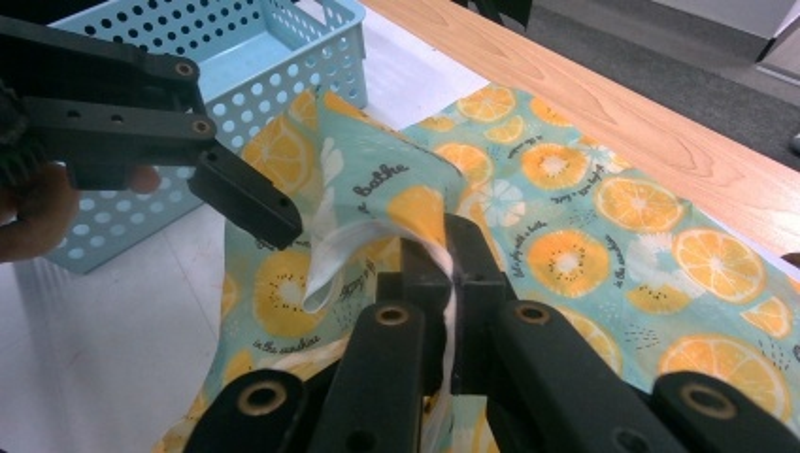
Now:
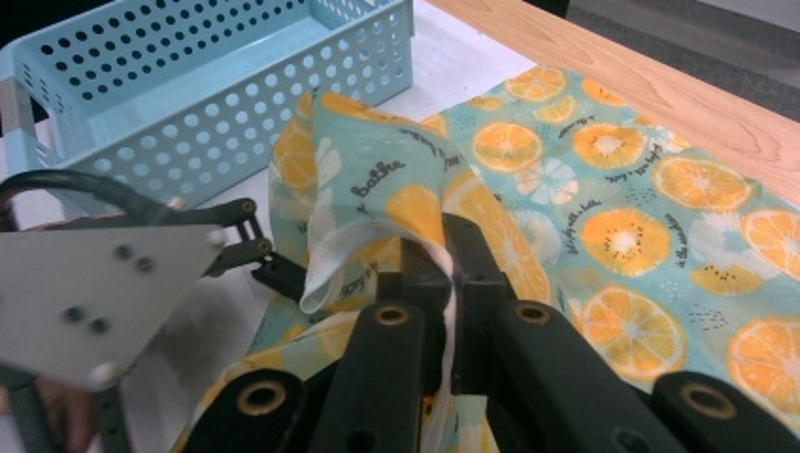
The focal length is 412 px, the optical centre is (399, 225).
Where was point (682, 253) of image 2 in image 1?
[620, 274]
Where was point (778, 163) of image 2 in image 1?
[710, 179]
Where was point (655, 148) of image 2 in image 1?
[597, 168]
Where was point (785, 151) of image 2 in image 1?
[717, 167]
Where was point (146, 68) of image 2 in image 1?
hidden
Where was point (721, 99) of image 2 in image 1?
[662, 115]
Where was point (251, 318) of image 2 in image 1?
[205, 351]
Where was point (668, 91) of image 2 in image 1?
[614, 107]
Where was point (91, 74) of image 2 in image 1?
hidden
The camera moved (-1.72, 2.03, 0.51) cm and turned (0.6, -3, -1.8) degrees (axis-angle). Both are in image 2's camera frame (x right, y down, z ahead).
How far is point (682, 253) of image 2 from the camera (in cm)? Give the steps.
Match in image 1: (620, 274)
Lens distortion: small
Without the rotation = (620, 274) rotated by (-0.6, 3, 1.8) degrees = (647, 287)
Shift in x = 647 - 682 = -35 px
Pixels from centre = 647 - 399 = 248 px
Depth = (focal length * move right - pixels from centre * move ahead) / shift = (412 * (-1.72) - 248 * 0.51) / (-35) = (-708.64 - 126.48) / (-35) = -835.12 / (-35) = 23.9 cm
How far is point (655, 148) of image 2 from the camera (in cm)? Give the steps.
Match in image 1: (597, 168)
Lens distortion: small
Without the rotation = (597, 168) rotated by (-0.6, 3, 1.8) degrees = (626, 178)
Shift in y = 178 - 148 = 30 px
Pixels from centre = 178 - 225 = -47 px
Depth = (focal length * move down - pixels from centre * move ahead) / shift = (412 * 2.03 - (-47) * 0.51) / 30 = (836.36 - (-23.97)) / 30 = 860.33 / 30 = 28.7 cm
